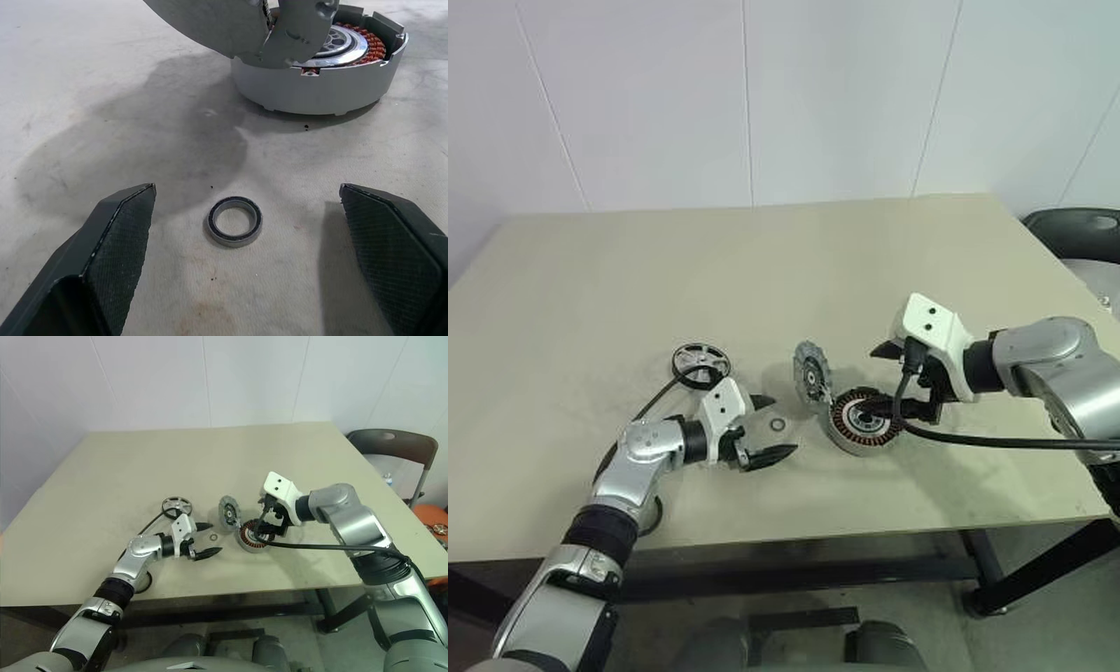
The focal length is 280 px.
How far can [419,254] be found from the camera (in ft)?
0.201

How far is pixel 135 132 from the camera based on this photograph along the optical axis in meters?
0.151

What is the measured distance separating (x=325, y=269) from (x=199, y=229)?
0.047 meters

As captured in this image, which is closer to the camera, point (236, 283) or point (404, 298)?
point (404, 298)

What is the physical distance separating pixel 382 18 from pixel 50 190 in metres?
0.202

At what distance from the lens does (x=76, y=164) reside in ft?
0.447

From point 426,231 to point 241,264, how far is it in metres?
0.055

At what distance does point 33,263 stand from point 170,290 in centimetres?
5.3

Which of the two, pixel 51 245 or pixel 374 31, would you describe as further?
pixel 374 31

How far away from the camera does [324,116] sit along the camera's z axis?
0.150m

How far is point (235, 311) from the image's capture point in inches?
3.32

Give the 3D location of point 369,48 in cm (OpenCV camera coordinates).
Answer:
(8.1, -6.8, 15.1)

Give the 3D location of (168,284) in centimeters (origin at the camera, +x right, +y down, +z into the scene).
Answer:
(-1.8, 3.8, 9.0)

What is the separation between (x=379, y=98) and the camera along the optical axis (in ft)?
0.515

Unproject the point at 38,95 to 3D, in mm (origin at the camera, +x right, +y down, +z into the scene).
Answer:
(-129, -52, 189)

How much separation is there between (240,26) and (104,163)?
8.9cm

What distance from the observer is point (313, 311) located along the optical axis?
8.3 cm

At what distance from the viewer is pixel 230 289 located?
8.9 cm

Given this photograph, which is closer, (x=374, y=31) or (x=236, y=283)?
(x=236, y=283)

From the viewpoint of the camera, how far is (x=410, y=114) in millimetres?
144

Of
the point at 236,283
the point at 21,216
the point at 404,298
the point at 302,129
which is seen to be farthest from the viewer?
the point at 302,129

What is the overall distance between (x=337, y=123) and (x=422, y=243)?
0.094m

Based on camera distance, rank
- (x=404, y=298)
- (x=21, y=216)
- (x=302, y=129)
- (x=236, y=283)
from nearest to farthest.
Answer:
(x=404, y=298) → (x=236, y=283) → (x=21, y=216) → (x=302, y=129)
